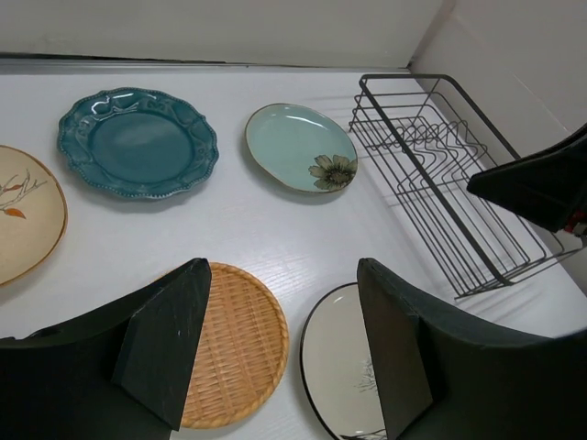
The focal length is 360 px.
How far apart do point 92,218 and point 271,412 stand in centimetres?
30.8

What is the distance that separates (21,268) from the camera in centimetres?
36.6

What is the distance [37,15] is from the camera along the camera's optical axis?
496 millimetres

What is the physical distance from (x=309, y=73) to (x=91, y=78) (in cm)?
41.2

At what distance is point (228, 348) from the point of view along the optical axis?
396mm

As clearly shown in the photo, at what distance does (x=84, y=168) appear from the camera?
44.3cm

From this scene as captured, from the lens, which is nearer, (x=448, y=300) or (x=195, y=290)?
(x=195, y=290)

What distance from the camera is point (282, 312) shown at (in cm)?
43.0

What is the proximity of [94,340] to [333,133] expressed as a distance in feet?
2.04

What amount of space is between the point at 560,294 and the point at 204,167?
0.67 m

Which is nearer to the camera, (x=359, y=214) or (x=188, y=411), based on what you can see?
(x=188, y=411)

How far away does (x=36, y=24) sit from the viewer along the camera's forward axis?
0.50 meters

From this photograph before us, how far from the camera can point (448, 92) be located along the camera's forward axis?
87.8 cm

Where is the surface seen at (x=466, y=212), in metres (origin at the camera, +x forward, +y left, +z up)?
(0.692, -0.330, 0.025)

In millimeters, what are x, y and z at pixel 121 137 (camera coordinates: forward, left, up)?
(500, 245, 124)

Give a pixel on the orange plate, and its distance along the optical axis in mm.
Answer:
[234, 340], 403 mm

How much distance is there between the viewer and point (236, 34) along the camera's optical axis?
65.2 centimetres

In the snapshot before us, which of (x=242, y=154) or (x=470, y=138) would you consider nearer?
(x=242, y=154)
